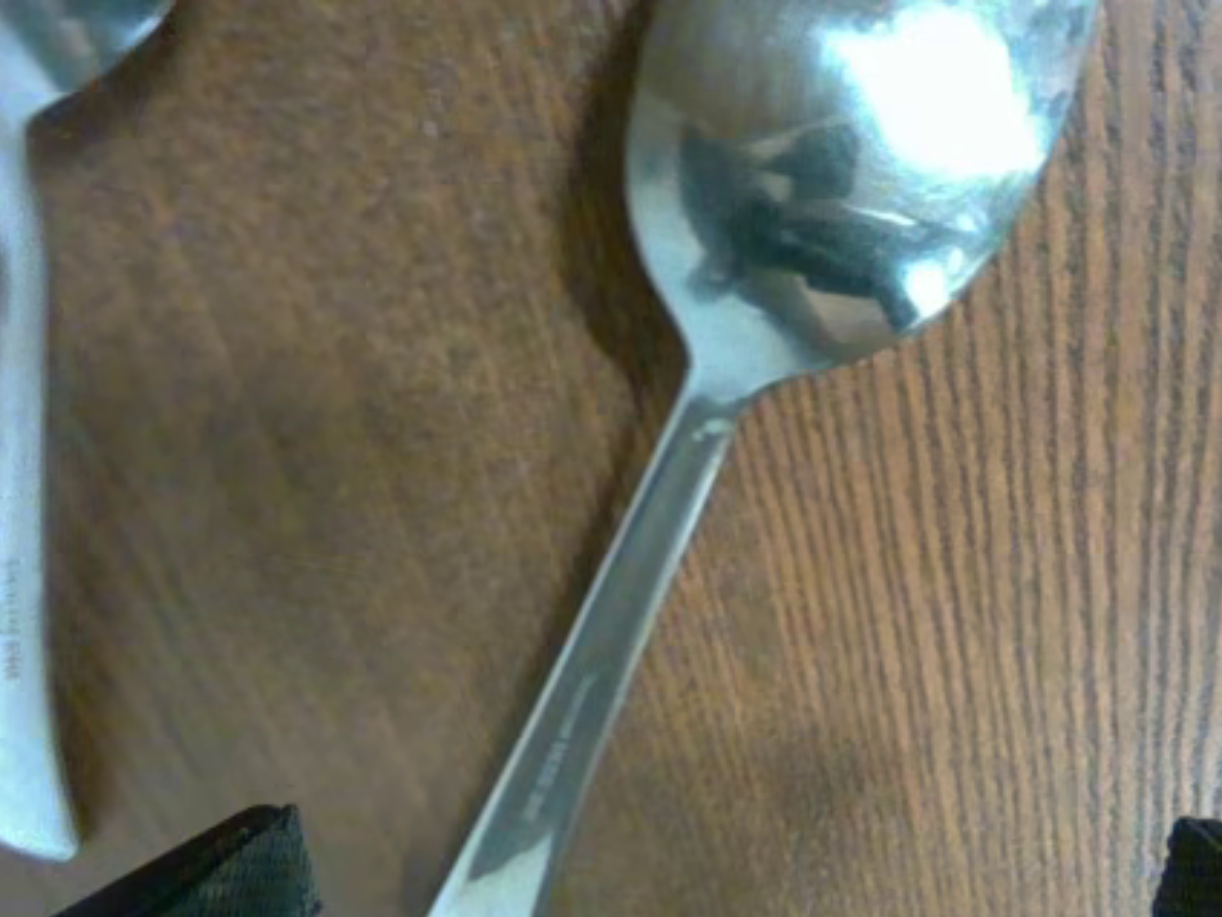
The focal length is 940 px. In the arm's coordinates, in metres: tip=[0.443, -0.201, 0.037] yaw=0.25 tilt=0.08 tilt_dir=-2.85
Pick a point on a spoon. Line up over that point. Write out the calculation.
Spoon: pixel (675, 549)
Going straight down, the gripper lands at: (752, 635)
Gap right in the picture ~ -0.010 m
Gap up in the picture ~ 0.014 m
Picture right, in the arm's axes = (cos(yaw), sin(yaw)) = (cos(0.25), sin(0.25)) = (0.969, 0.247)
Picture up, in the arm's axes = (-sin(yaw), cos(yaw)) = (-0.247, 0.969)
Move = gap right * picture right + gap up * picture up = -0.010 * (0.969, 0.247) + 0.014 * (-0.247, 0.969) = (-0.013, 0.011) m
Target = tip + move = (0.443, -0.201) + (-0.013, 0.011) = (0.430, -0.190) m
Distance to move = sqrt((-0.013)**2 + 0.011**2) = 0.017 m
Lined up before moving (within 0.02 m)? 0.017 < 0.02, so yes
